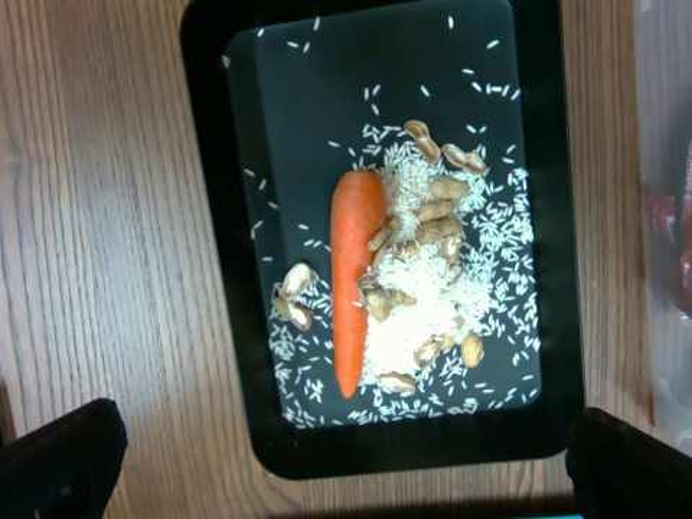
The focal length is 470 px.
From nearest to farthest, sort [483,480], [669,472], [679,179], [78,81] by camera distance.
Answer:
[669,472] → [679,179] → [78,81] → [483,480]

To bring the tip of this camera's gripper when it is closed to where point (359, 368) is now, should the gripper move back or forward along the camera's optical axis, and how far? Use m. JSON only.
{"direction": "forward", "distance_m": 0.190}

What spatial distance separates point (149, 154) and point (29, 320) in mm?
139

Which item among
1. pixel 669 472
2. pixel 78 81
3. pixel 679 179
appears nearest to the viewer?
pixel 669 472

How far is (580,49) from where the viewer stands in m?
0.263

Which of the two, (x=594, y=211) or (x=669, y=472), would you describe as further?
(x=594, y=211)

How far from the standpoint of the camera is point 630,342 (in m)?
0.286

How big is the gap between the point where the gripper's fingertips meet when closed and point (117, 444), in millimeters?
46

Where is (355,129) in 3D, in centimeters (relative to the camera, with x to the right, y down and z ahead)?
(0.5, -7.6, 27.4)

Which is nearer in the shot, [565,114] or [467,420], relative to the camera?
[565,114]

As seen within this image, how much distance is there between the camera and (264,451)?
11.94 inches

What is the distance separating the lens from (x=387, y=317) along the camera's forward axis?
0.892ft

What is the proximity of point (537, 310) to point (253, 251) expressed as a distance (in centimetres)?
17.7

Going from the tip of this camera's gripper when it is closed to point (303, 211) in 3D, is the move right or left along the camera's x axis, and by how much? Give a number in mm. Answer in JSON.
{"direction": "left", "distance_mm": 25}

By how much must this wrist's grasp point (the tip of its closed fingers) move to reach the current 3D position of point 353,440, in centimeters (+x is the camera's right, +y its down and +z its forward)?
(0.6, 8.3, 20.7)

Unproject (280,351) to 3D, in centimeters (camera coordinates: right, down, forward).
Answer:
(-4.2, 5.8, 29.8)

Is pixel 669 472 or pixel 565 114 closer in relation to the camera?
pixel 669 472

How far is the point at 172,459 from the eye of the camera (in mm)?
317

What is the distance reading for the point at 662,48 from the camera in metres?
0.260

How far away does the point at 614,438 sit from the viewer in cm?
8.0

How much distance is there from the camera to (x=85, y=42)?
27.7cm

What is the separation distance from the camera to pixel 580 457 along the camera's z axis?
0.300 feet

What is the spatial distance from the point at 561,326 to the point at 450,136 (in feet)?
0.438

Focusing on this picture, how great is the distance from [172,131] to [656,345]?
0.324 metres

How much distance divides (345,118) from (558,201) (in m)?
0.134

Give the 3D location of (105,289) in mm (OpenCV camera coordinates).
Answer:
(-154, 19, 300)

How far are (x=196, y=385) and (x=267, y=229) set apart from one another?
11.5 centimetres
